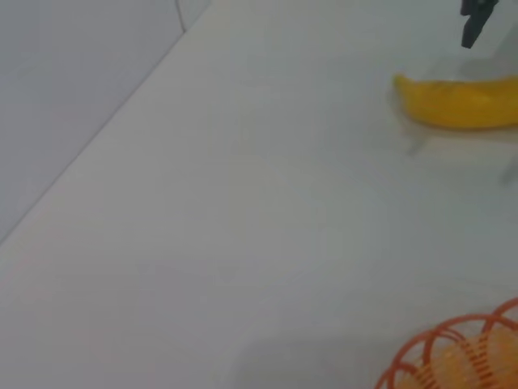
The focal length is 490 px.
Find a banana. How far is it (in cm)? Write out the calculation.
Pixel: (457, 105)
Opposite edges: (455, 129), (456, 82)
Apparent span = sqrt((456 - 455)**2 + (129 - 82)**2) = 47 px
True span ~ 3.9 cm
Distance from the camera = focal length * true span / apparent span = 490 * 3.9 / 47 = 40.7 cm
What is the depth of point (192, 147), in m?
0.481
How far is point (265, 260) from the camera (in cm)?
36.8
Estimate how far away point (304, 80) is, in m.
0.520
